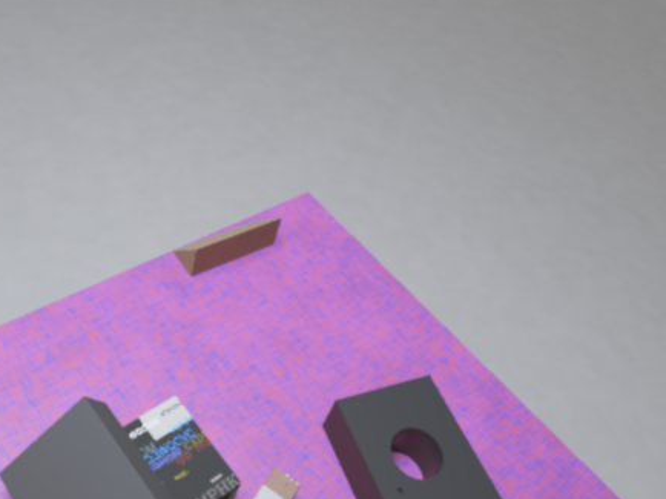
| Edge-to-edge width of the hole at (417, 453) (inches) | 1.7 |
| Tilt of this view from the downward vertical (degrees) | 45 |
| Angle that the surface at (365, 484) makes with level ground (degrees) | 89 |
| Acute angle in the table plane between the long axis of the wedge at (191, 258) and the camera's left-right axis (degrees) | 39 |
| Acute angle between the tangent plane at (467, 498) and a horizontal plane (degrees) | 0 |
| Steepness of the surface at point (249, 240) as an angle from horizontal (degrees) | 89 |
